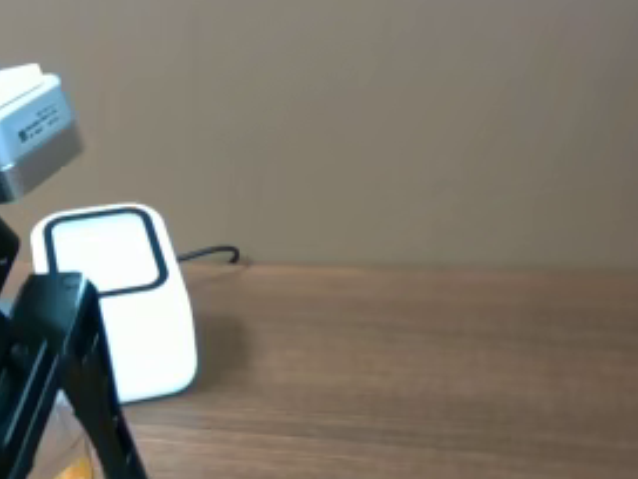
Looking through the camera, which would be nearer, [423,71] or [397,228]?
[423,71]

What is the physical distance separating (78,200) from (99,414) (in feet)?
1.581

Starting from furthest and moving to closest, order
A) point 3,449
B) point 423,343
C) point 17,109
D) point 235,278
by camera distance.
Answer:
point 235,278 > point 423,343 > point 17,109 > point 3,449

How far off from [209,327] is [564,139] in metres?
0.292

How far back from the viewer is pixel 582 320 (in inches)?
21.68

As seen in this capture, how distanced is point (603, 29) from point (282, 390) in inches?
13.02

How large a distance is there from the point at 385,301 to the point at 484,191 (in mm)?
116

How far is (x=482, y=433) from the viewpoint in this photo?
1.411 feet

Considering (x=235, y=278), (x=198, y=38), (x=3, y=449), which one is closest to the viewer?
(x=3, y=449)

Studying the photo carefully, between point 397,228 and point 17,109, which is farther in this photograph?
point 397,228

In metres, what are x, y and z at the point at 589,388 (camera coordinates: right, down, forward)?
(0.158, 0.089, 0.472)

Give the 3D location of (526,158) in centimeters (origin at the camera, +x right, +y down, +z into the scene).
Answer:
(15.1, -5.9, 59.8)

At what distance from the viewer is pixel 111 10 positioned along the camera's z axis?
0.568 meters

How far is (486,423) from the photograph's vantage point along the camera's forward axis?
437 mm

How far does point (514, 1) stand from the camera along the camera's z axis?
0.555m

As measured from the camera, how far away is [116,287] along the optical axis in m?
0.453

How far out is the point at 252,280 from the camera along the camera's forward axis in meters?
0.612

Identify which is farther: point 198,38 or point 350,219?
point 350,219

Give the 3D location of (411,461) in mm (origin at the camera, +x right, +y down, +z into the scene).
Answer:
(48, 117, 404)

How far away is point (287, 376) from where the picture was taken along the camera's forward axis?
48.1cm

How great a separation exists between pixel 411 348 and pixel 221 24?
10.71 inches

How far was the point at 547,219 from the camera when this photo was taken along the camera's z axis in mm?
617

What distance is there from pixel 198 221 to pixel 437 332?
0.723 feet
